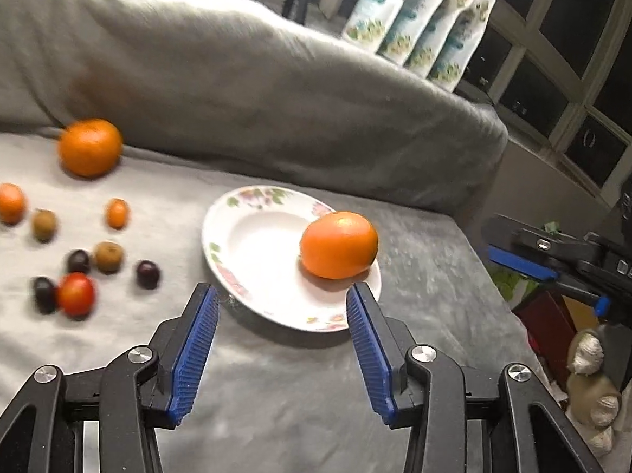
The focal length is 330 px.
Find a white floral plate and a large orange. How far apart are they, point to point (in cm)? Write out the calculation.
White floral plate: at (258, 257), depth ≈ 32.0 cm
Large orange: at (337, 244), depth ≈ 29.0 cm
Difference in the image plane ≈ 7.4 cm
Depth difference = 32.0 - 29.0 = 3.0 cm
Straight-line distance = sqrt(difference in the image plane^2 + depth difference^2) = sqrt(7.4^2 + 3.0^2) = 8.0 cm
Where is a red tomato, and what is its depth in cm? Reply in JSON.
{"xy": [76, 293], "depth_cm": 20.1}
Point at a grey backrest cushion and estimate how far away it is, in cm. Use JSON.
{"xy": [209, 73], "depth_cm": 33.4}
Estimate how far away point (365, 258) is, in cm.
28.8
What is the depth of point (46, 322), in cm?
19.1
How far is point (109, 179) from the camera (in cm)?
33.2
